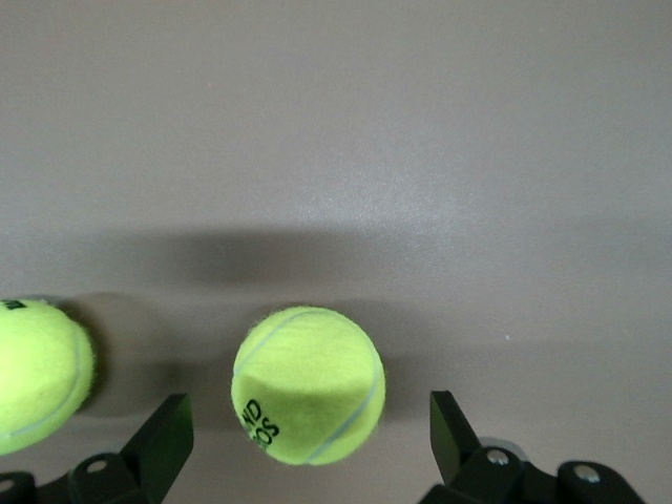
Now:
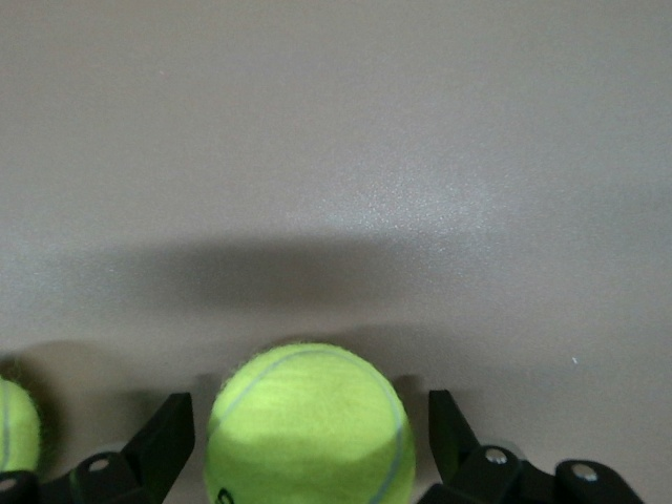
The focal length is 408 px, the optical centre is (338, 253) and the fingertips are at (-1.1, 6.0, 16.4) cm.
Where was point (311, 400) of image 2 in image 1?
[318, 343]
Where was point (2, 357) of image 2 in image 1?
[62, 300]
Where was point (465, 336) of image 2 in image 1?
[429, 313]
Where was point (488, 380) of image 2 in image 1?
[443, 348]
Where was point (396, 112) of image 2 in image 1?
[389, 122]
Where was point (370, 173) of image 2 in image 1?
[367, 182]
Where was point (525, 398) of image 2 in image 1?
[468, 363]
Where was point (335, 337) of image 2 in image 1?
[331, 306]
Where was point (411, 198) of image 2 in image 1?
[397, 204]
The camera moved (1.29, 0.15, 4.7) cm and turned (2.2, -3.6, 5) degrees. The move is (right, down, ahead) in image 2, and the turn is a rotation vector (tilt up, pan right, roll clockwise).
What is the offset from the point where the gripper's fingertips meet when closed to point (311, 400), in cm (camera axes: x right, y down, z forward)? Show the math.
Match in image 1: (318, 343)
Lens distortion: small
Without the rotation = (318, 343) rotated by (-2.2, 3.6, -5) degrees = (352, 360)
Parallax in x = 352 - 311 = 41 px
Pixels from centre = 352 - 338 = 14 px
Depth = (focal length · move right - pixels from centre · move ahead) / parallax = (408 · 1.29 - 14 · 4.7) / 41 = (526.32 - 65.8) / 41 = 460.52 / 41 = 11.2 cm
Right of the camera = (x - centre x) · depth / focal length = (311 - 338) · 11.2 / 408 = -0.7 cm
Down from the camera = (y - centre y) · depth / focal length = (400 - 253) · 11.2 / 408 = 4.0 cm
From the fingertips = (right, down, depth) - fingertips = (-0.7, 4.0, 11.2) - (-1.1, 6.0, 16.4) = (0.4, -2.0, -5.2) cm
Between the fingers? no
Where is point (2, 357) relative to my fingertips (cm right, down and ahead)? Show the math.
Match in image 1: (62, 300)
Lens distortion: small
Without the rotation = (62, 300) rotated by (-2.2, 3.6, -5) degrees = (102, 336)
Parallax in x = 102 - 2 = 100 px
Pixels from centre = 102 - 338 = -236 px
Depth = (focal length · move right - pixels from centre · move ahead) / parallax = (408 · 1.29 - (-236) · 4.7) / 100 = (526.32 - (-1109.2)) / 100 = 1635.52 / 100 = 16.4 cm
Right of the camera ≈ -13.7 cm
Down from the camera ≈ 4.2 cm
From the fingertips = (right, down, depth) - fingertips = (-13.7, 4.2, 16.4) - (-1.1, 6.0, 16.4) = (-12.6, -1.8, 0.0) cm
Between the fingers? no
